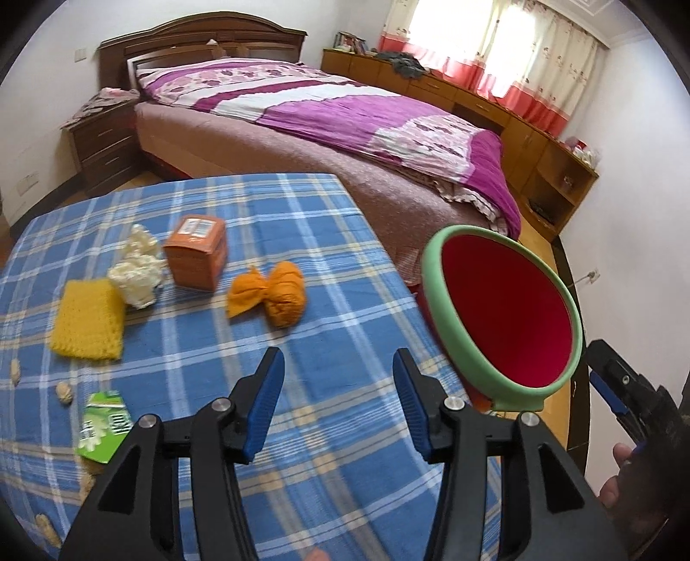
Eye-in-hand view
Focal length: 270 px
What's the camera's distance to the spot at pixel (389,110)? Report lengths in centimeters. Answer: Roughly 108.5 cm
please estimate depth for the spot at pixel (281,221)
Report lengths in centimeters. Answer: Roughly 29.8 cm
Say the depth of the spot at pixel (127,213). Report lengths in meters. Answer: Roughly 0.252 m
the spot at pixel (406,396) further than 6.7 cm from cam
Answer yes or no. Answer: Yes
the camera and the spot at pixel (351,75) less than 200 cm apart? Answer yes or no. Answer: No
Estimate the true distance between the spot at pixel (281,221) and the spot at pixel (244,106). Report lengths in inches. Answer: Roughly 34.1 in
